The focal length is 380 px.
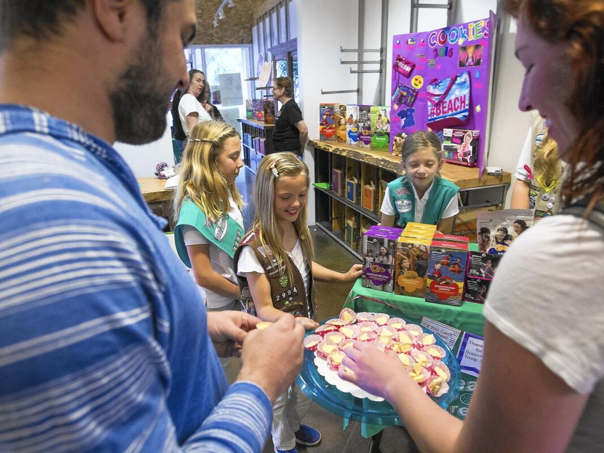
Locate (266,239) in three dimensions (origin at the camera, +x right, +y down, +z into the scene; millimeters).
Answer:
(-164, 60, 1725)

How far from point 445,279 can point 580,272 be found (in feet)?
4.04

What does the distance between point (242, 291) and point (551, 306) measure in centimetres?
148

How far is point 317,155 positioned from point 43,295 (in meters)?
4.89

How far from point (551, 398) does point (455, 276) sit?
1179 mm

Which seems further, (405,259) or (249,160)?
(249,160)

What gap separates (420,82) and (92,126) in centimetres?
343

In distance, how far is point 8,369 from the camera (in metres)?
0.37

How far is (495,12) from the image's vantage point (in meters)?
3.01

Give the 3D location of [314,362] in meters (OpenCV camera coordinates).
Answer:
(0.04, 0.46, 1.28)

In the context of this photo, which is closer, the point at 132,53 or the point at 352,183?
the point at 132,53

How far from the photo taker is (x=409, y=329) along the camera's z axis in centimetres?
148

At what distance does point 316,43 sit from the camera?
4.78 meters

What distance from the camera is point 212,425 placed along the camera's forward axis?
0.61 metres

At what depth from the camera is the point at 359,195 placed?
14.2ft

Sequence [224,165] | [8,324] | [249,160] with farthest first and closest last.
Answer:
[249,160], [224,165], [8,324]

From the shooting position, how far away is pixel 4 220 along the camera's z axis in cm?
38

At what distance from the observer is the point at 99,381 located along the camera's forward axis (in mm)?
415

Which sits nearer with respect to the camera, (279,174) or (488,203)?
(279,174)

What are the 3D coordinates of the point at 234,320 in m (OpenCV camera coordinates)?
(-0.18, 0.25, 1.01)

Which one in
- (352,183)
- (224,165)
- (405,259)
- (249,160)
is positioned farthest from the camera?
(249,160)

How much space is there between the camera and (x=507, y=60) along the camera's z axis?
298 centimetres

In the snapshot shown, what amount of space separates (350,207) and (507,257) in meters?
3.91
